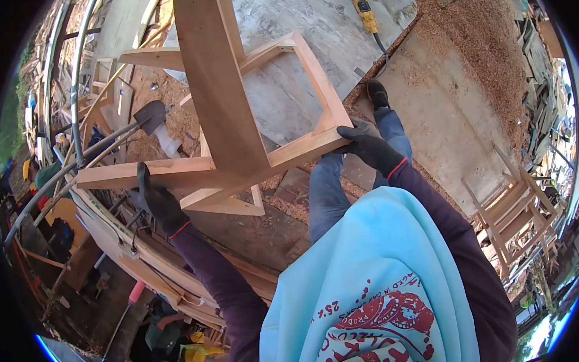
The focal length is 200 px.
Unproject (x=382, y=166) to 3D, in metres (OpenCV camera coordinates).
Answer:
(0.199, -0.030, 0.390)

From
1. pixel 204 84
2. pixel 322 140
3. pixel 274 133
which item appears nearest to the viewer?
pixel 204 84

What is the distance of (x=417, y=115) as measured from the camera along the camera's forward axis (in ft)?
3.20

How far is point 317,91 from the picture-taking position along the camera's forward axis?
0.47 meters

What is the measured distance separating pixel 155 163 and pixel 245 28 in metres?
0.63

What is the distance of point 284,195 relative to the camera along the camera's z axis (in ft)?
4.74

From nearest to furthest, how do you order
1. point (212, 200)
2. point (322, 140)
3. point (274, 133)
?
point (322, 140)
point (212, 200)
point (274, 133)

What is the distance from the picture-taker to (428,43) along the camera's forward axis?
0.70 m

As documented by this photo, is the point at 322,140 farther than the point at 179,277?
No

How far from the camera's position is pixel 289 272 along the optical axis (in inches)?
8.47

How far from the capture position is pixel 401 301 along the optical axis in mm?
125

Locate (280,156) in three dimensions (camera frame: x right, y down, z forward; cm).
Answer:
(-2.2, -5.9, 46.2)

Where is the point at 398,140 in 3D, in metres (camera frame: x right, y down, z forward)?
(0.429, -0.162, 0.683)

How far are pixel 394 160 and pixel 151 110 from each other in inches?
70.59

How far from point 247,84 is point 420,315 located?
0.84 m

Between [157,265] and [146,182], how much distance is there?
0.84 metres

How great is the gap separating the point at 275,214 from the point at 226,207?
907 mm

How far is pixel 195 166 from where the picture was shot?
37.3 centimetres

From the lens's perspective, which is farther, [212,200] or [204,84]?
[212,200]

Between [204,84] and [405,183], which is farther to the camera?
[405,183]

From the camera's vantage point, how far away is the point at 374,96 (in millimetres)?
942

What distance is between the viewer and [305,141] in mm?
448

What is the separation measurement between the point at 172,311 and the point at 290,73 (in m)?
2.10
